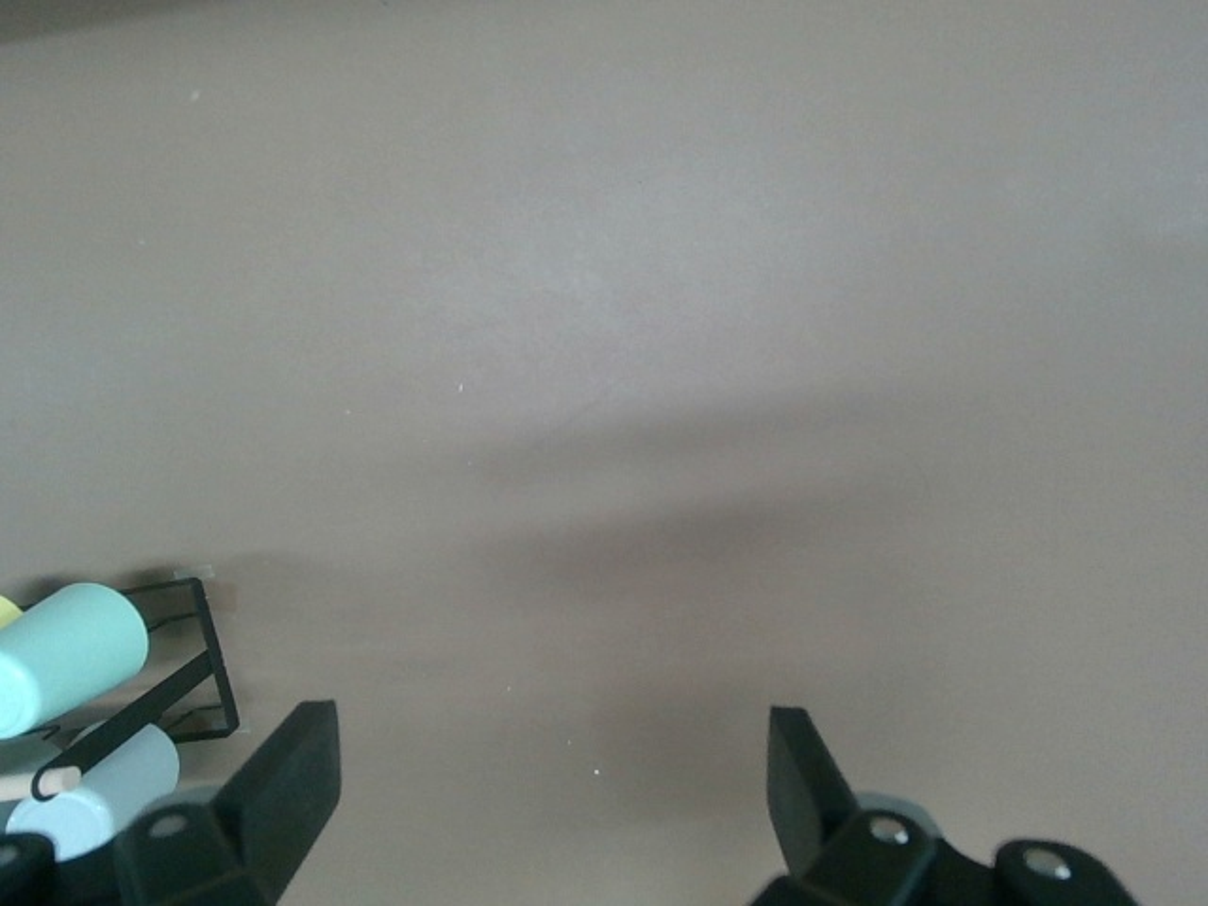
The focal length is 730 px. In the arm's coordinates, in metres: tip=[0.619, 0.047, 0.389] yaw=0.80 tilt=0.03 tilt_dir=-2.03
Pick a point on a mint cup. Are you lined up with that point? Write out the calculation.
Mint cup: pixel (76, 652)
Going straight down, the gripper lands at: (606, 469)
Gap right in the image: about -0.326 m
Gap up in the image: about -0.092 m
Image right, in the arm's axes = (cos(yaw), sin(yaw)) = (cos(0.80), sin(0.80)) = (0.697, 0.717)
Image up, in the arm's axes = (-sin(yaw), cos(yaw)) = (-0.717, 0.697)
Move = gap right * image right + gap up * image up = -0.326 * (0.697, 0.717) + (-0.092) * (-0.717, 0.697) = (-0.161, -0.298) m
Target = tip + move = (0.619, 0.047) + (-0.161, -0.298) = (0.458, -0.251) m
Length of the move = sqrt((-0.161)^2 + (-0.298)^2) = 0.339 m
Lined up (within 0.02 m)? 0.339 >= 0.02, so no
